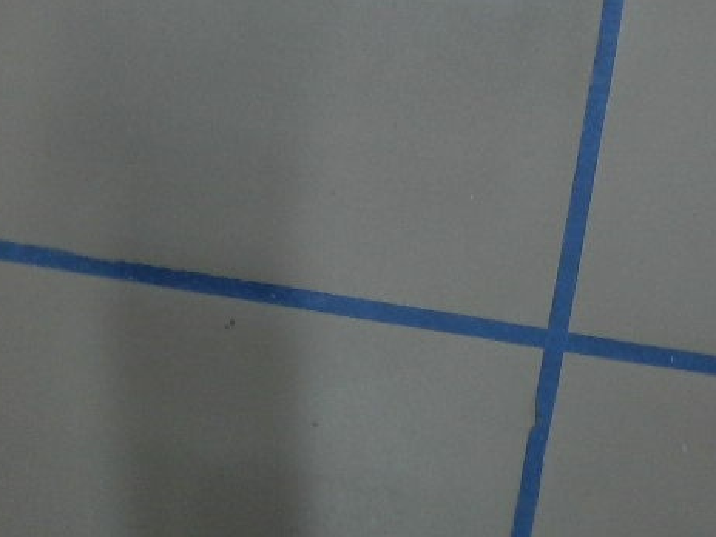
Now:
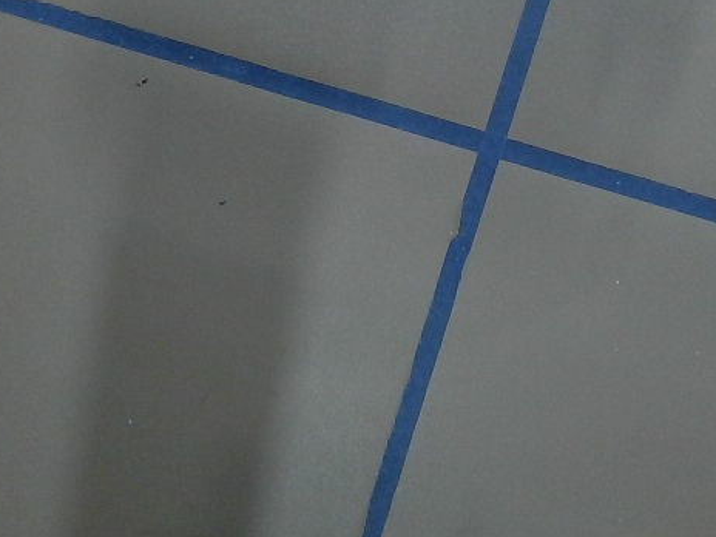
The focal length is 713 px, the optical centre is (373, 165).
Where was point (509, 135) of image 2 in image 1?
[570, 329]
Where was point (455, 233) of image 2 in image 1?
[533, 424]
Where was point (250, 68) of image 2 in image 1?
[328, 298]
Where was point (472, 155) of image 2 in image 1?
[539, 351]
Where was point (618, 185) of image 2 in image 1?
[671, 362]
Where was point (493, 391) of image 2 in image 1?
out of view
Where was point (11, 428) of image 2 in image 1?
out of view
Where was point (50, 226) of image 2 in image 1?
[155, 468]
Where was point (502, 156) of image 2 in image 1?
[566, 349]
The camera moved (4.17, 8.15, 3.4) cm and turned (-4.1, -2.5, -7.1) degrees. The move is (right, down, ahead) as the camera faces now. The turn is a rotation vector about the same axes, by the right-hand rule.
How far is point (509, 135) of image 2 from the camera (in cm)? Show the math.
Same point in image 1: (570, 329)
Lens distortion: small
Corrected for the turn = (570, 329) rotated by (4.1, 2.5, 7.1) degrees = (582, 303)
Disparity in y = 303 − 135 = 168 px
Pixels from centre = 303 − 165 = 138 px
Depth = (focal length × move down − pixels from centre × move ahead) ÷ disparity = (713 × 8.15 − 138 × 3.4) ÷ 168 = (5810.95 − 469.2) ÷ 168 = 5341.75 ÷ 168 = 31.8 cm
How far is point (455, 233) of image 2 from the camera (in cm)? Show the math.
Same point in image 1: (533, 424)
Lens distortion: small
Corrected for the turn = (533, 424) rotated by (4.1, 2.5, 7.1) degrees = (532, 389)
Disparity in y = 389 − 233 = 156 px
Pixels from centre = 389 − 165 = 224 px
Depth = (focal length × move down − pixels from centre × move ahead) ÷ disparity = (713 × 8.15 − 224 × 3.4) ÷ 156 = (5810.95 − 761.6) ÷ 156 = 5049.35 ÷ 156 = 32.4 cm
